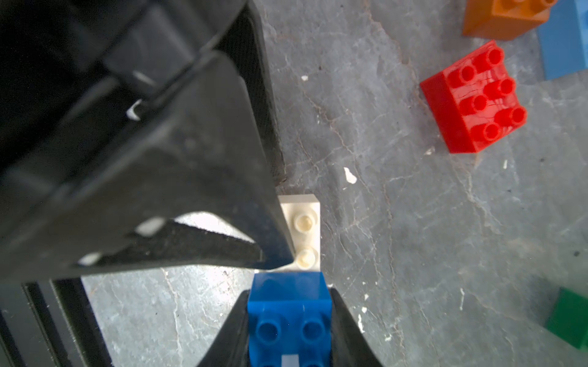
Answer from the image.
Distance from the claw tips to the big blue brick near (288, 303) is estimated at 2.0 centimeters.
